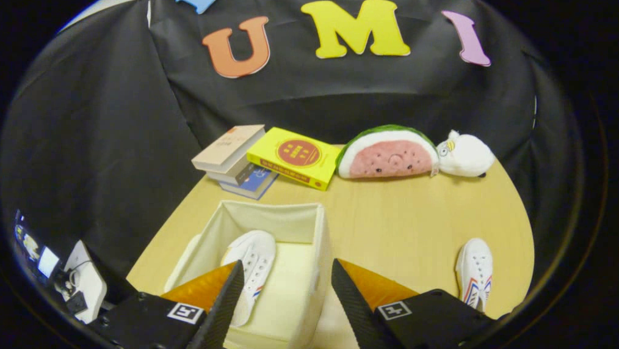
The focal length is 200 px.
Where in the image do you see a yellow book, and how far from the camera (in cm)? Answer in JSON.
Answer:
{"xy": [295, 157], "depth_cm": 57.5}

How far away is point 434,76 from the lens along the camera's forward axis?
53.6cm

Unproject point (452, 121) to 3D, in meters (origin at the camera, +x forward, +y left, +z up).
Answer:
(0.629, -0.607, 0.254)

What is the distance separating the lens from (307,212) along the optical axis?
0.311 meters

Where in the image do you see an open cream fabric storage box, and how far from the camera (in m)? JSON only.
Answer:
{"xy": [316, 241], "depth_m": 0.248}

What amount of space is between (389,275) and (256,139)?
61.0 cm

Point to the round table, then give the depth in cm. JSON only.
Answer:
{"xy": [408, 222], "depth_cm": 41.2}

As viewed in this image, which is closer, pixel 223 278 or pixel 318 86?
pixel 223 278

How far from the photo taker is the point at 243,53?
65.6 centimetres

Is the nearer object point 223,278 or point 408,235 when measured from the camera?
point 223,278

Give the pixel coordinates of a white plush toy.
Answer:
[466,155]

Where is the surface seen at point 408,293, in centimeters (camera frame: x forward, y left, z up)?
(8.4, -6.1, -7.9)

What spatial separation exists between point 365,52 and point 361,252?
73.6cm

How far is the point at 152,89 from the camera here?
0.637 metres

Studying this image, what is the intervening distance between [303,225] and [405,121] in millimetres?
641

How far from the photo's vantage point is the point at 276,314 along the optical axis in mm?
266

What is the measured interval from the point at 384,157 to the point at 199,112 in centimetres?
90.4

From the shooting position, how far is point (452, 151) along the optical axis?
462mm

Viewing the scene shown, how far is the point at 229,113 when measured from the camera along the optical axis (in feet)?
2.781

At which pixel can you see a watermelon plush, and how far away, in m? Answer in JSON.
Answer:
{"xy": [387, 151], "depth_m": 0.493}

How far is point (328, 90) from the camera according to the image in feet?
2.314

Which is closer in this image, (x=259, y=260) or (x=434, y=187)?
(x=259, y=260)
